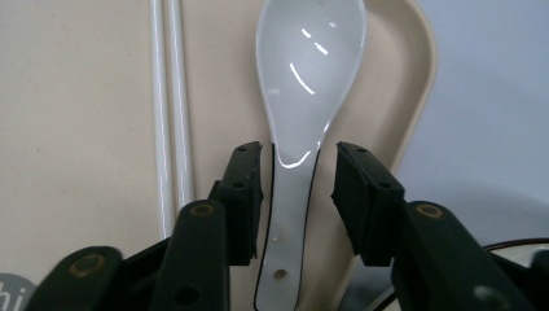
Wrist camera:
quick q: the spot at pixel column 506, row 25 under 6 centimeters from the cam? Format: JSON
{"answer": false}
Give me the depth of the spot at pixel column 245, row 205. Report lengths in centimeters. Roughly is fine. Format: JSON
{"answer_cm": 7}
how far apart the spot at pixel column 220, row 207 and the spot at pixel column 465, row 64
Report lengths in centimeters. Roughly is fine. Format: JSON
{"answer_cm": 13}
